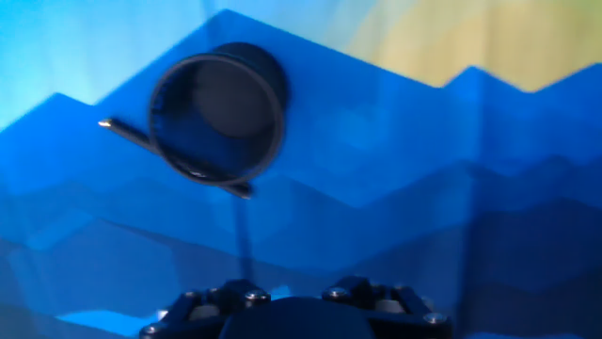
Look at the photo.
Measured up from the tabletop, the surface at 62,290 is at 0.0 inches.
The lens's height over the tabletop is 14.2 inches.
